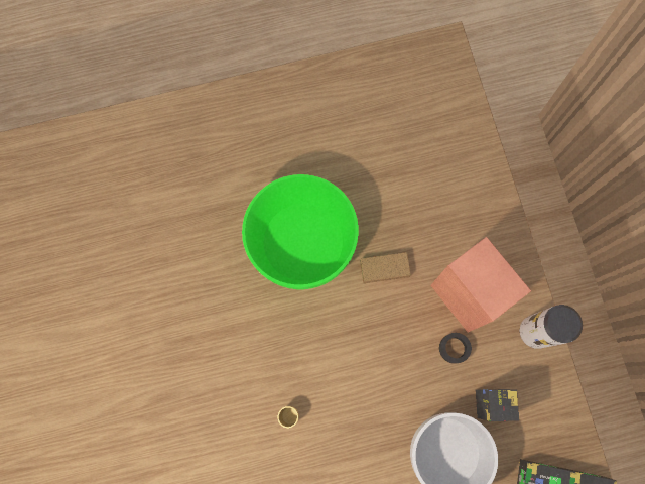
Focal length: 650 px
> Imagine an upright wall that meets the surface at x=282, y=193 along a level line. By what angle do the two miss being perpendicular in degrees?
77
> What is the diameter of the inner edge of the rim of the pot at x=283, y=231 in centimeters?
16.8
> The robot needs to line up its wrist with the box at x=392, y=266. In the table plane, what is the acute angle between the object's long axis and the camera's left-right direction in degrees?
8
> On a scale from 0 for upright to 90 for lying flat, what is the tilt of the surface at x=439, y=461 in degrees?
90
